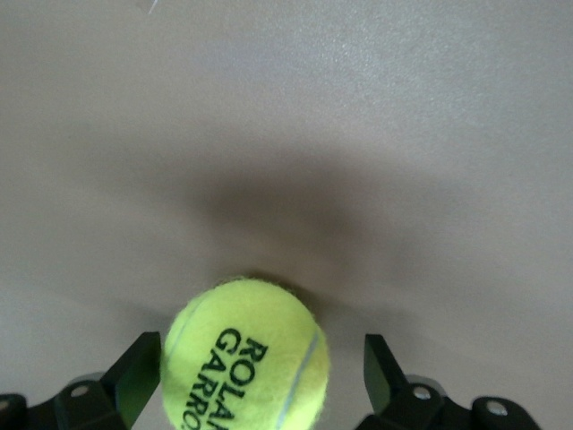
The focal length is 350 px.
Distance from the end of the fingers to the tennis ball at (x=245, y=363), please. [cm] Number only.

4.3

